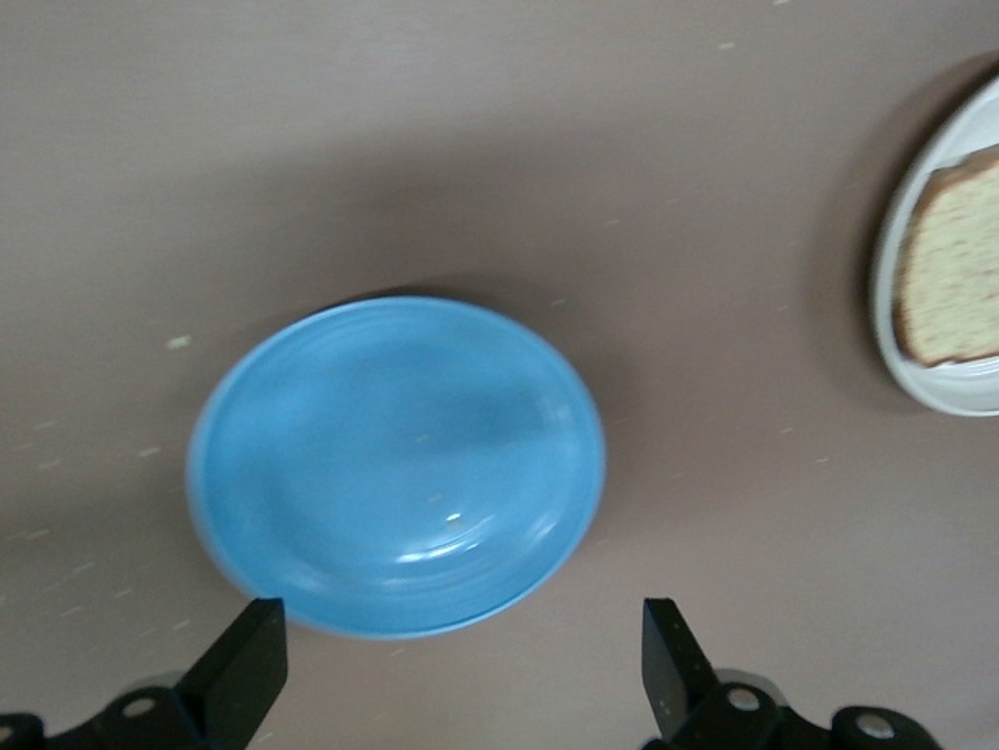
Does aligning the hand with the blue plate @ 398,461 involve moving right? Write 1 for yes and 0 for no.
0
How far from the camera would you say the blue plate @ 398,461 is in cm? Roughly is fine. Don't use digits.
thirty-two centimetres
